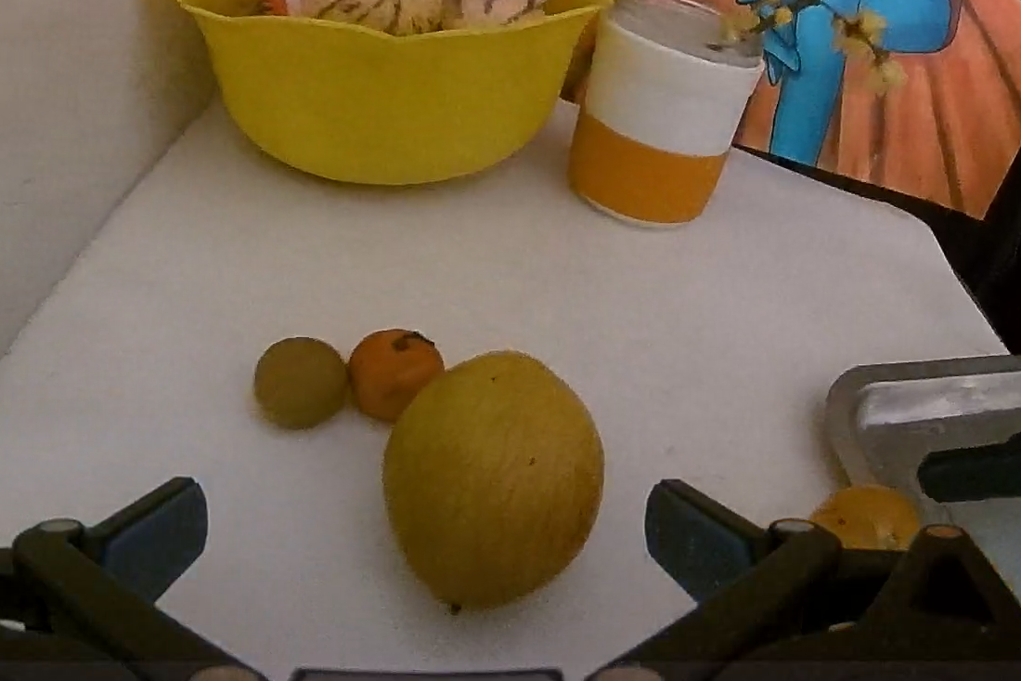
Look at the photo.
1. Suppose the robot picks up the large yellow fruit at pixel (492, 478), then the small green fruit at pixel (300, 382). Which way does its hand move between the picks, left or right?
Left
2. If you swept your gaze across the photo from one side edge to the other, which edge, left or right, should you start from to reach the small green fruit at pixel (300, 382) as late as possible?
Right
